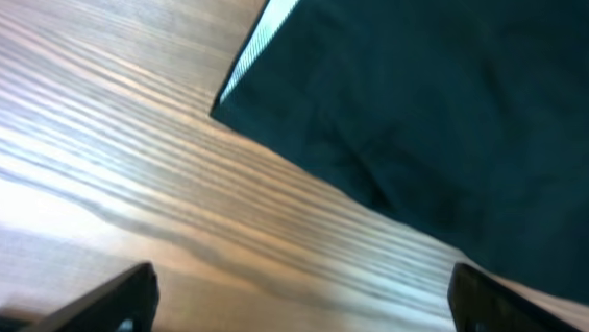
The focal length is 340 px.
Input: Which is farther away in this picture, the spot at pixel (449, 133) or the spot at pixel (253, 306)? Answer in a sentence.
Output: Comparing the spot at pixel (449, 133) with the spot at pixel (253, 306), the object at greater depth is the spot at pixel (253, 306).
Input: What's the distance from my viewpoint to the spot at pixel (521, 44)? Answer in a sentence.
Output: Looking through the camera, the spot at pixel (521, 44) is about 25.3 cm away.
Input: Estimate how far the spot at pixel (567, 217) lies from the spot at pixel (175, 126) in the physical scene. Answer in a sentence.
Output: The direct distance between the spot at pixel (175, 126) and the spot at pixel (567, 217) works out to 36.4 cm.
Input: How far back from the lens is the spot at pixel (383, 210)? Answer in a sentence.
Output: The spot at pixel (383, 210) is at a depth of 29.4 cm.
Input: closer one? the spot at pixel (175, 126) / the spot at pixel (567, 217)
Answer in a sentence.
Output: Between the spot at pixel (175, 126) and the spot at pixel (567, 217), the one that comes first in depth is the spot at pixel (175, 126).
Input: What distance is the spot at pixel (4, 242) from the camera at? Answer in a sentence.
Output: The photo places the spot at pixel (4, 242) at a depth of 27.3 cm.
